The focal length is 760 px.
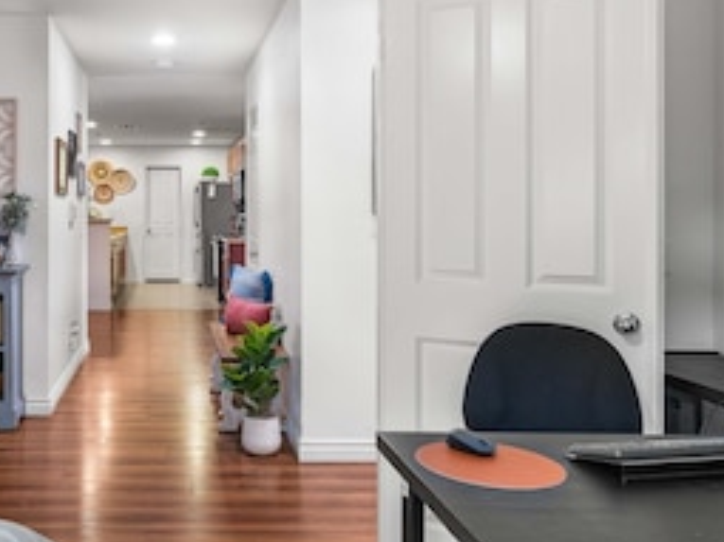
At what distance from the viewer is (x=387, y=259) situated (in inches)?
104

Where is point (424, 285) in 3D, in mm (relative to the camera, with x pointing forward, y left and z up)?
(2620, -171, -38)

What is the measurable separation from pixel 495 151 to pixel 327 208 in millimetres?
1495

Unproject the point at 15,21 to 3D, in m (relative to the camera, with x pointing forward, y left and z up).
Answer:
(4.21, 2.12, 1.54)

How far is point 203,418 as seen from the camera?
4.51m

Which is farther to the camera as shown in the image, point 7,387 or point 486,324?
point 7,387

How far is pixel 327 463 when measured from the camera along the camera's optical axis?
154 inches

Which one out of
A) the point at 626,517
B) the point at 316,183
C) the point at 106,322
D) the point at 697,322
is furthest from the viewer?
the point at 106,322

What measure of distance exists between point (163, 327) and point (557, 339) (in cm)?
597

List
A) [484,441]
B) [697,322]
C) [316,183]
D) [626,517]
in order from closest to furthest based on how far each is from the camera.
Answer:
[626,517] < [484,441] < [697,322] < [316,183]

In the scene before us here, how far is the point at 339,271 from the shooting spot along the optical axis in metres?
3.94

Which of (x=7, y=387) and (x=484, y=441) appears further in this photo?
(x=7, y=387)

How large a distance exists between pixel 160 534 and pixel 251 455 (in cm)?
103

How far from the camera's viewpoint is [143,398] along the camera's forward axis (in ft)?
15.9

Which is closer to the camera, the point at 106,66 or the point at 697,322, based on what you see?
the point at 697,322

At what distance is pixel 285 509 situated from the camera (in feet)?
10.8

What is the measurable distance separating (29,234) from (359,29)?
7.47 ft

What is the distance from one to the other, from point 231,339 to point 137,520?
1525 mm

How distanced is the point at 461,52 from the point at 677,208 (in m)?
0.96

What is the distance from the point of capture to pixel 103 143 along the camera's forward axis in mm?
11030

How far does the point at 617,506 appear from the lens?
1.37m

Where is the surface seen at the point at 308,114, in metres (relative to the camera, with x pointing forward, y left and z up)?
(3.84, 0.30, 0.80)

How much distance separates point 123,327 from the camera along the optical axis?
7631mm
